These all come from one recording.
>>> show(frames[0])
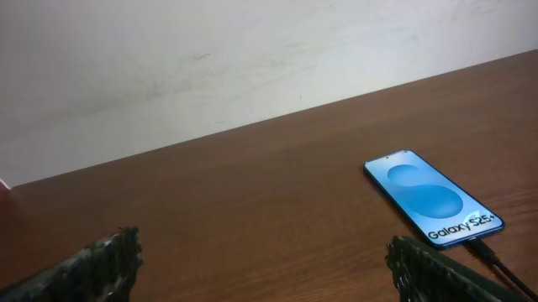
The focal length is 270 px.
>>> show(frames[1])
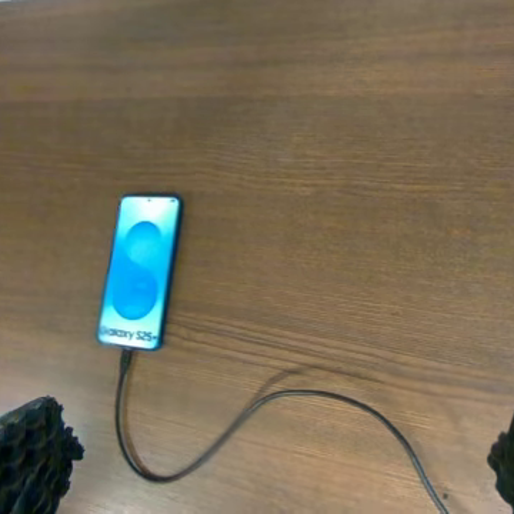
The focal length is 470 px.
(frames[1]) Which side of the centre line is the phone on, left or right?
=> left
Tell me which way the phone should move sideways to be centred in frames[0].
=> left
